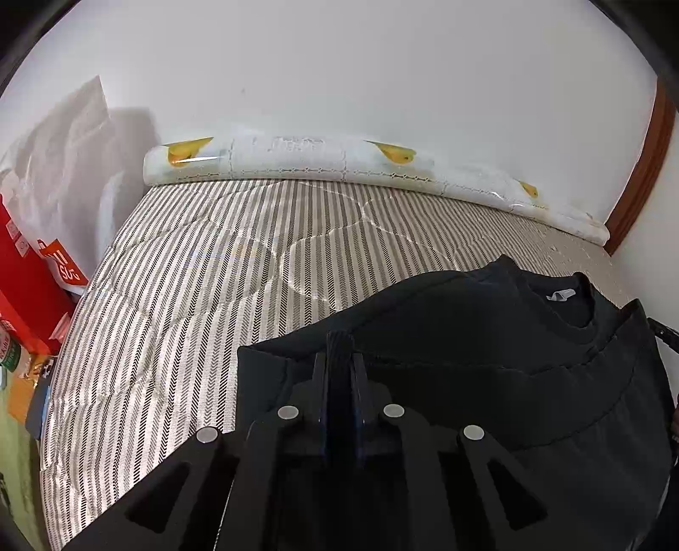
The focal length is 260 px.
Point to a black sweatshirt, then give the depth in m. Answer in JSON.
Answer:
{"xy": [467, 322], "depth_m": 0.164}

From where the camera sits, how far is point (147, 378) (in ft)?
0.397

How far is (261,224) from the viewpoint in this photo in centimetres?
21.5

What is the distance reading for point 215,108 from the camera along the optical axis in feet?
0.772

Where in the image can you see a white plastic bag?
(64, 148)

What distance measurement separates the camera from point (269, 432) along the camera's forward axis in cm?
6.3

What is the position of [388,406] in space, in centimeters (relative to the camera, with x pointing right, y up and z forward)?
(1.7, -3.7, 7.5)

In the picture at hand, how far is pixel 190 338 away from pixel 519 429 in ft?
0.712

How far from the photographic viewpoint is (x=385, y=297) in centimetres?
16.5

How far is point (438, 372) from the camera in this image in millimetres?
139

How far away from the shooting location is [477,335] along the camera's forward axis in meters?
0.158

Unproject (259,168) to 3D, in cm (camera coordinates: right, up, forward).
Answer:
(-8.1, 13.1, 25.2)

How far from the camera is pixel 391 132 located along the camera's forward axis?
27.5 cm

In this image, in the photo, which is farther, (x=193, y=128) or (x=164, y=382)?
(x=193, y=128)

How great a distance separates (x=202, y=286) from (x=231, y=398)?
0.083 m

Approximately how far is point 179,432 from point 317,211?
210 millimetres

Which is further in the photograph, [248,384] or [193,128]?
[193,128]

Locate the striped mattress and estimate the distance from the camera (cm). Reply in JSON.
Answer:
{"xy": [212, 276], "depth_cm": 17.4}

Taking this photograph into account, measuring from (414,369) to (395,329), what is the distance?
0.028 metres

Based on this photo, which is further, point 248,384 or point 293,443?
point 248,384
